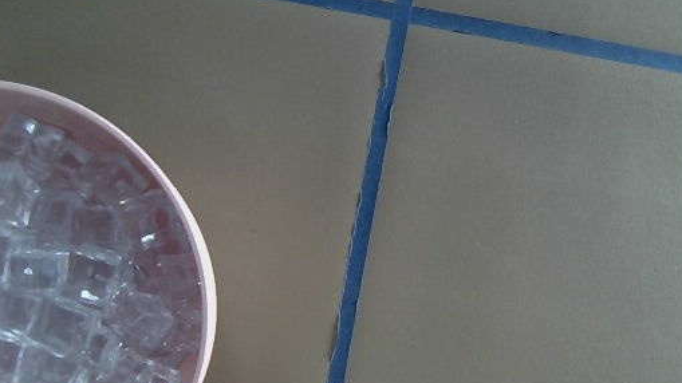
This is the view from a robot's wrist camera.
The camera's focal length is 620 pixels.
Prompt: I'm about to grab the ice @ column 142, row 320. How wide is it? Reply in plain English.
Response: Width-wise, the ice @ column 142, row 320 comes in at 3.0 cm.

